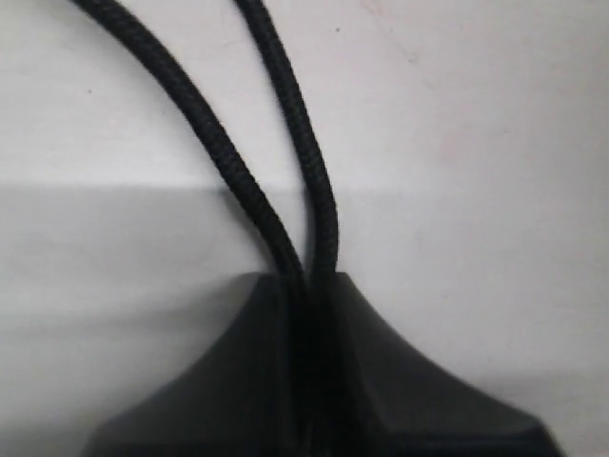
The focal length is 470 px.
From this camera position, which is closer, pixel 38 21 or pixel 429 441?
pixel 429 441

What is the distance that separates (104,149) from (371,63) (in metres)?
0.076

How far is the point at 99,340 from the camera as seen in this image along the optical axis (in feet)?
0.372

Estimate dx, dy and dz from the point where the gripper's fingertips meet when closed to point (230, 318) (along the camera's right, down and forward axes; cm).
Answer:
(-2.0, -0.3, 0.1)

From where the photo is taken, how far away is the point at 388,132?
0.439 ft

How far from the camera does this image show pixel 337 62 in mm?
132

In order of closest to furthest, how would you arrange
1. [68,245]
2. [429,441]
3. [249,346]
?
[429,441], [249,346], [68,245]

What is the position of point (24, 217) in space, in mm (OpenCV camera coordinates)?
(-66, 2, 112)

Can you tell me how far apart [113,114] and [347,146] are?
0.061 m

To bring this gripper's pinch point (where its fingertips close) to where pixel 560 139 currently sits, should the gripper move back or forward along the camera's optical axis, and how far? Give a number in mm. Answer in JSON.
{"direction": "forward", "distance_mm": 27}

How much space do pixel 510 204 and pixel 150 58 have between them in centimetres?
10.8

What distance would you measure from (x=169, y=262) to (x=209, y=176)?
0.024 metres

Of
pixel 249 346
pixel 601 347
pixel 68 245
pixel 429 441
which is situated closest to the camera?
pixel 429 441

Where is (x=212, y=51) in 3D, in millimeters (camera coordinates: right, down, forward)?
(-24, -41, 124)

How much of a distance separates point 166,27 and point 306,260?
0.233ft

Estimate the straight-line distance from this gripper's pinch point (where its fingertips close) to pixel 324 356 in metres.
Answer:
0.009

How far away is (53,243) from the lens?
0.370ft

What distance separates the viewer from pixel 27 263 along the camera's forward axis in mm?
111

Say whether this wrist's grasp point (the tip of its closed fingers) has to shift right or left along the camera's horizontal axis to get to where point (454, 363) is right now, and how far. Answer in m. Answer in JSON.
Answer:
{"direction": "right", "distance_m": 0.041}

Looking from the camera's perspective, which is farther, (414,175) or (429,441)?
(414,175)

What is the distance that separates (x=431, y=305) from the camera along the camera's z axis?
13.3 cm

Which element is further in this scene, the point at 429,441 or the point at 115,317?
the point at 115,317

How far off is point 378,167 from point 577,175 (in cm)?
6.5

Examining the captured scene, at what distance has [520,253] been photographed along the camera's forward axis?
0.461ft

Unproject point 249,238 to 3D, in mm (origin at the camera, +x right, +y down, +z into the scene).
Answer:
(-14, 8, 123)

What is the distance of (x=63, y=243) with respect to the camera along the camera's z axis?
11.3cm

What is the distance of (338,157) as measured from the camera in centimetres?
13.0
